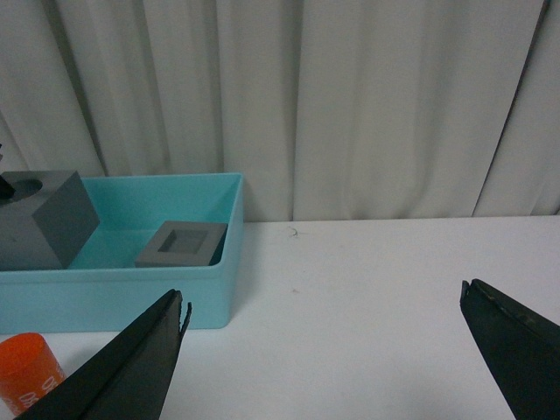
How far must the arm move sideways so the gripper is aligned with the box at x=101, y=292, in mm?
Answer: left: 203 millimeters
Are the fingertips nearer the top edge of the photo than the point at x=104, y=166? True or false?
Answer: false
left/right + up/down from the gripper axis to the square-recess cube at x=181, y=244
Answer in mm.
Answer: left: 136 millimeters / down: 188 millimeters
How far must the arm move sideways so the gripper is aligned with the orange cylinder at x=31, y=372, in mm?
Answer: left: 221 millimeters
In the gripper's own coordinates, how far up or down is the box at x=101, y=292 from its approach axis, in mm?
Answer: down: 193 millimeters
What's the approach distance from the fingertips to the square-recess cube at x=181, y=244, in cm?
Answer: roughly 29.1 centimeters
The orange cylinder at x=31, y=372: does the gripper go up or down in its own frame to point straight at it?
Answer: down
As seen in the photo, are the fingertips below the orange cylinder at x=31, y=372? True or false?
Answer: false
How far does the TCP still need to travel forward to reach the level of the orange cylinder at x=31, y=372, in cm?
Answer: roughly 11.1 centimeters
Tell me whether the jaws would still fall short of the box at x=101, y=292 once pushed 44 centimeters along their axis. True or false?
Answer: false
